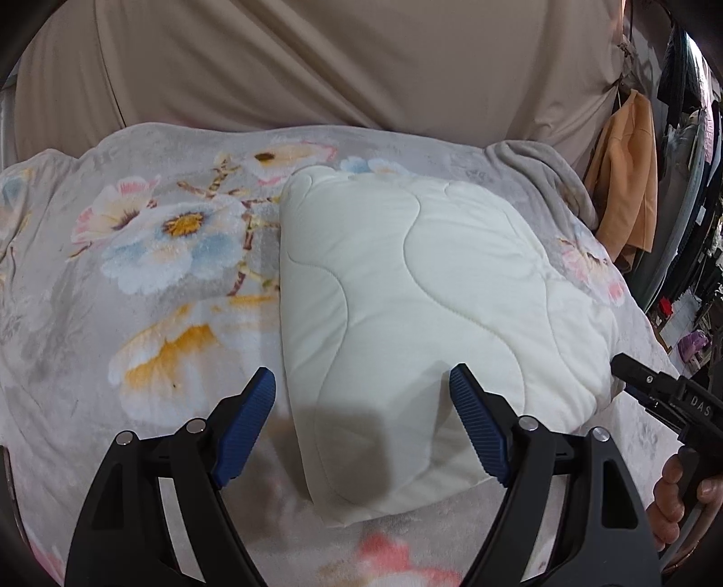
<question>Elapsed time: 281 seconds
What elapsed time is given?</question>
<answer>The elapsed time given is 281 seconds.</answer>
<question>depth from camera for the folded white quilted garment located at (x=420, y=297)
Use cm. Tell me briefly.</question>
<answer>14.6 centimeters or so.</answer>
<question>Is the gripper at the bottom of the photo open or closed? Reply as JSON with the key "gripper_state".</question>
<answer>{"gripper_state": "open"}</answer>
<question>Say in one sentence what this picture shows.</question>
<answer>A folded white quilted item lies on a grey floral blanket, with a black gripper's two blue-padded fingers in front of it.</answer>
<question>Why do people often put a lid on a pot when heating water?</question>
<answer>A lid keeps heat in, so the water boils sooner.</answer>
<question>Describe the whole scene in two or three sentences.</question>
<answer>A folded white quilted item rests on a grey blanket printed with large flowers, with a beige-brown cloth behind it. Two black gripper fingers with blue pads reach in from the bottom, and a hand holding another black device is visible at the right. Clothes hang in the background on the right.</answer>
